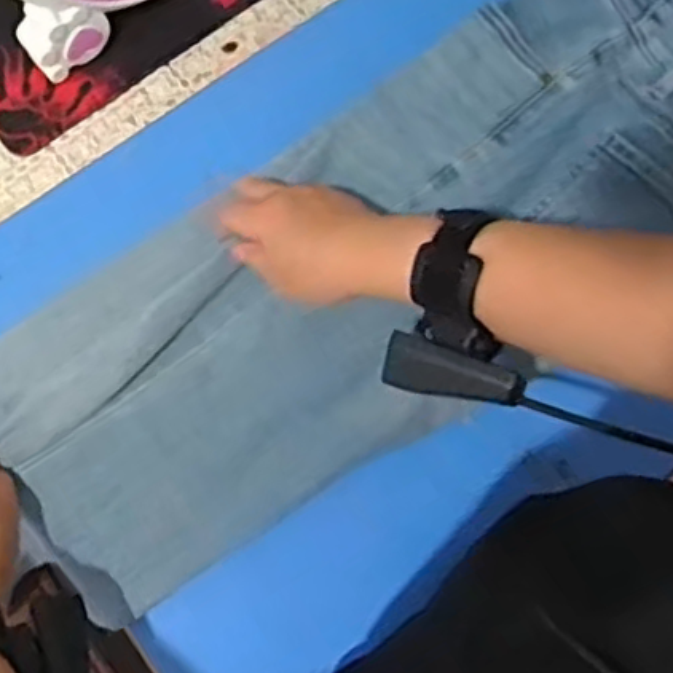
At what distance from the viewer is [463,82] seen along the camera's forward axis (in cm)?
61.0

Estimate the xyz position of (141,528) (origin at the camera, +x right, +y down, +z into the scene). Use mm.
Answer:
(-118, 115, 558)

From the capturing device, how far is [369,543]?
0.581 metres

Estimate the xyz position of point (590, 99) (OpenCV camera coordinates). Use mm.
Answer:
(170, -160, 637)

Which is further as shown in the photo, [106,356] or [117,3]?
[117,3]

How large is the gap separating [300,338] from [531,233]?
18.2 centimetres

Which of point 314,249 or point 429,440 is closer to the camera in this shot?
point 314,249

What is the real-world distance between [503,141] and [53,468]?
35.3 cm

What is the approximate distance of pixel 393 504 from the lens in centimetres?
58.5

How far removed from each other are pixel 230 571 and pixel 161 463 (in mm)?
77

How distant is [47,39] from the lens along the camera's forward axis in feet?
2.023

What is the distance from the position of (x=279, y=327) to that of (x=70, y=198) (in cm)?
18.5

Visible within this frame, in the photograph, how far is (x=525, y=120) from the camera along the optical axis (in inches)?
24.39

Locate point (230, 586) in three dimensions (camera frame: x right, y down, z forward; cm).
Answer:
(-6.5, 14.9, 56.9)

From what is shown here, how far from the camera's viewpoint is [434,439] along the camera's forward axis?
59.3cm

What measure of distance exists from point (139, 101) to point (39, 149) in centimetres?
8.1

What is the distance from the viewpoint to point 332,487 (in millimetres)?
589

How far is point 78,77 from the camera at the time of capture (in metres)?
0.648

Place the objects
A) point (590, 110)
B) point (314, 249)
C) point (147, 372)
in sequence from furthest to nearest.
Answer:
1. point (590, 110)
2. point (147, 372)
3. point (314, 249)

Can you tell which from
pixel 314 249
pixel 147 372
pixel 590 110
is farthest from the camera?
pixel 590 110

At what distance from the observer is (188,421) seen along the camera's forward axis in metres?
0.574

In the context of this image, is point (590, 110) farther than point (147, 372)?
Yes

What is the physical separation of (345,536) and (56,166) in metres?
0.319
